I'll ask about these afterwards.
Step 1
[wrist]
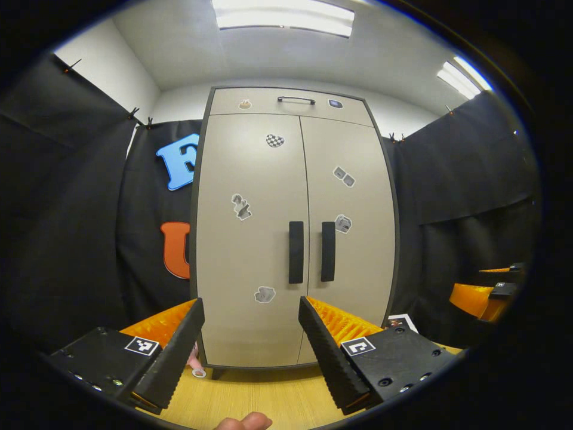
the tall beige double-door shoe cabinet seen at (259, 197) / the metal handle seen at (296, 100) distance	355 mm
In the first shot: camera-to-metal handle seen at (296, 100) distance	460 mm
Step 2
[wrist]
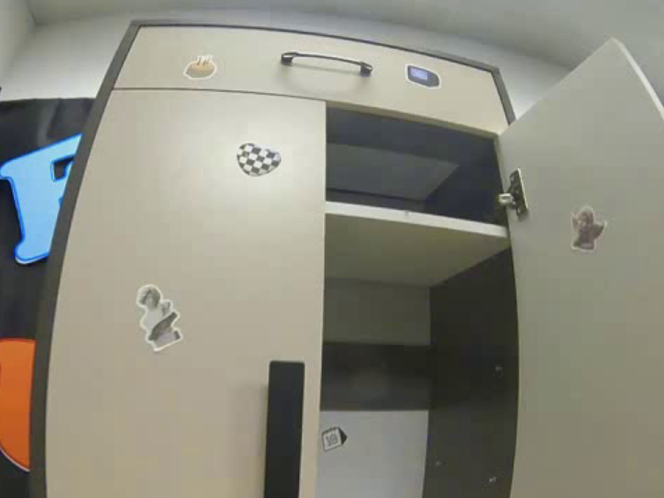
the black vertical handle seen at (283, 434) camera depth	305 mm
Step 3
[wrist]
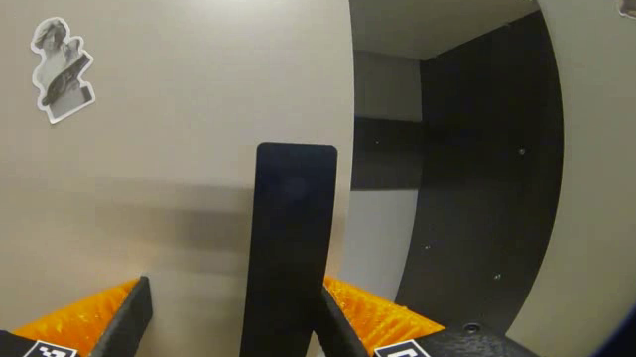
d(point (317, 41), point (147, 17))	81 mm
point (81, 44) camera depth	102 mm
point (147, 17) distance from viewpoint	110 mm
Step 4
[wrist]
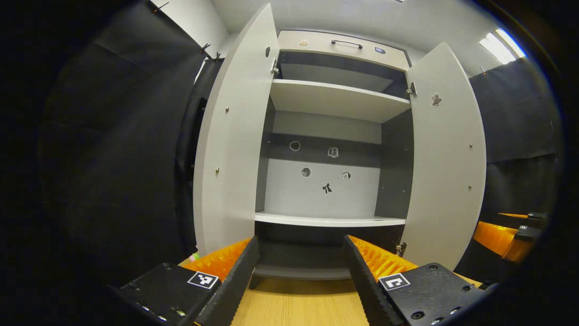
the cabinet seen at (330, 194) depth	656 mm
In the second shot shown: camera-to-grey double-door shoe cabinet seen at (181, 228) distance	377 mm
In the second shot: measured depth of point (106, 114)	408 mm
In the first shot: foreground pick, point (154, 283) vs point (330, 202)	point (330, 202)
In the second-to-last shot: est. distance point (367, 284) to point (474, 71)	384 mm
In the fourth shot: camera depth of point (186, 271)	67 mm
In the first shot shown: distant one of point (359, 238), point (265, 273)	point (359, 238)
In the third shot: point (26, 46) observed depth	91 mm
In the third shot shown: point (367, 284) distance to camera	496 mm
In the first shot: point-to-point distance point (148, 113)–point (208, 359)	2054 mm
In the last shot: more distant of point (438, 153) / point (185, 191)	point (185, 191)
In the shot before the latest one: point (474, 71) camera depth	335 mm
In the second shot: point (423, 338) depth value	680 mm
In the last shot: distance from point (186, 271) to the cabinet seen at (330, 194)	634 mm
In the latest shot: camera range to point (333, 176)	654 mm
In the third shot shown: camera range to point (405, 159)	468 mm
